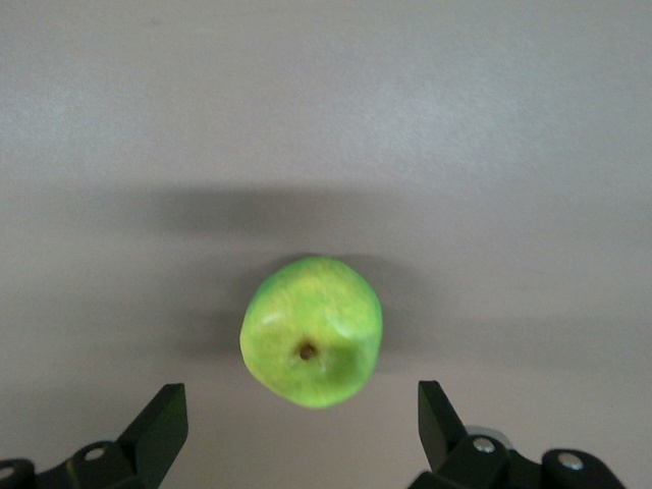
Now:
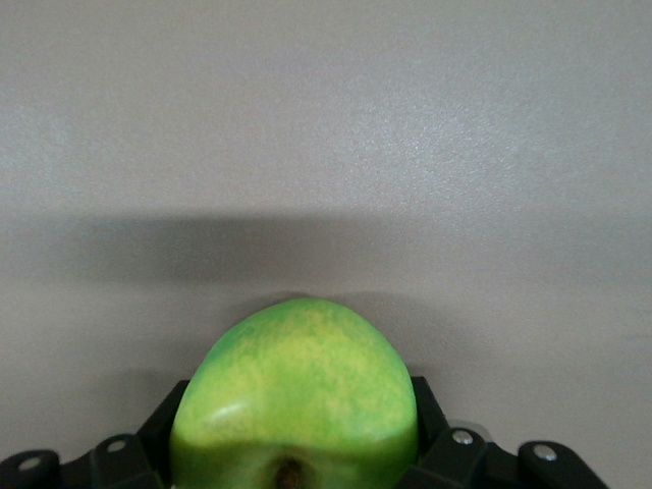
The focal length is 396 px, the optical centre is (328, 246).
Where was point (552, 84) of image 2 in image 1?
[477, 120]
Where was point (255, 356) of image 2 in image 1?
[285, 288]
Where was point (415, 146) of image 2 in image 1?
[386, 159]
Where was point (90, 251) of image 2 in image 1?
[177, 223]
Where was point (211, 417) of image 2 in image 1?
[264, 320]
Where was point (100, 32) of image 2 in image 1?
[185, 83]
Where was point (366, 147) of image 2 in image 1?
[354, 160]
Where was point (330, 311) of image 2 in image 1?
[328, 263]
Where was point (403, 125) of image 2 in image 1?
[379, 146]
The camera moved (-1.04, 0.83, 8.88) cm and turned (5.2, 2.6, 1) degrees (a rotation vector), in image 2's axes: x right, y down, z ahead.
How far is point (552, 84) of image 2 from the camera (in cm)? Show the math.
Match in image 1: (477, 120)
Lens distortion: small
With the camera's turn undone = (477, 120) rotated by (-5.2, -2.6, -1) degrees = (452, 158)
Disparity in x = 452 - 552 = -100 px
Pixels from centre = 452 - 328 = 124 px
Depth = (focal length × move right - pixels from centre × move ahead) / disparity = (396 × (-1.04) - 124 × 8.88) / (-100) = (-411.84 - 1101.12) / (-100) = -1512.96 / (-100) = 15.1 cm
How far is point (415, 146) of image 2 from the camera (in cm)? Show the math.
Match in image 1: (386, 159)
Lens distortion: small
With the camera's turn undone = (386, 159) rotated by (-5.2, -2.6, -1) degrees = (366, 196)
Disparity in y = 196 - 146 = 50 px
Pixels from centre = 196 - 246 = -50 px
Depth = (focal length × move down - pixels from centre × move ahead) / disparity = (396 × 0.83 - (-50) × 8.88) / 50 = (328.68 - (-444)) / 50 = 772.68 / 50 = 15.5 cm
